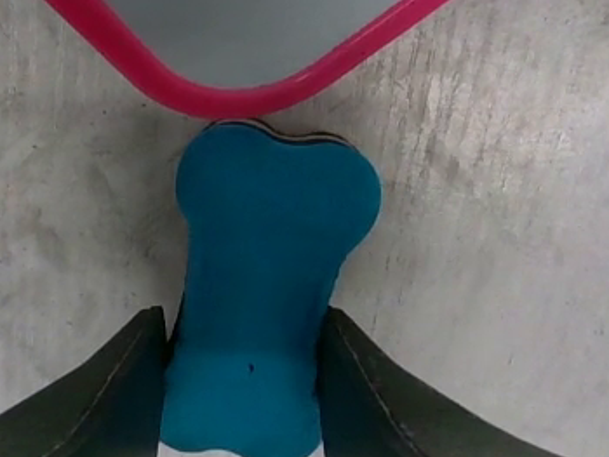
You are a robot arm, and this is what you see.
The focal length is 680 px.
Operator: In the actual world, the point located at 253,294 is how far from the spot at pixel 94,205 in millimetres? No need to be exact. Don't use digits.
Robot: forty-four millimetres
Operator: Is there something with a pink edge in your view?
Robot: Yes, at the top.
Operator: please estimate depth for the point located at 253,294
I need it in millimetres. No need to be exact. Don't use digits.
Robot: one hundred thirty-six millimetres
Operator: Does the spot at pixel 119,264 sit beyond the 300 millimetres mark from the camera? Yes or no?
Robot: no
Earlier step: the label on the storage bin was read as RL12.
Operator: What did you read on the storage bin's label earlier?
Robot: The storage bin's label read RL12.
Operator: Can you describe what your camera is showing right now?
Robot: My two dark gripper fingers are on either side of a blue bone-shaped object on a grey surface, with part of a pink-rimmed item at the top.
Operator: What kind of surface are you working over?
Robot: A scuffed grey surface.
